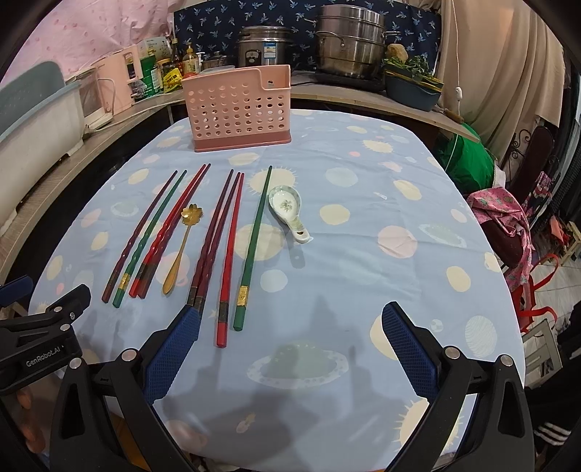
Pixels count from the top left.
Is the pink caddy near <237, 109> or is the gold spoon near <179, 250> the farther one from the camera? the pink caddy
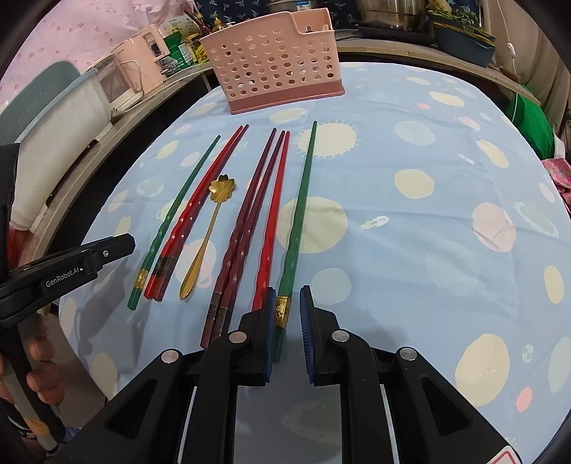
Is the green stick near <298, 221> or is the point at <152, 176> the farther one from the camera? the point at <152, 176>
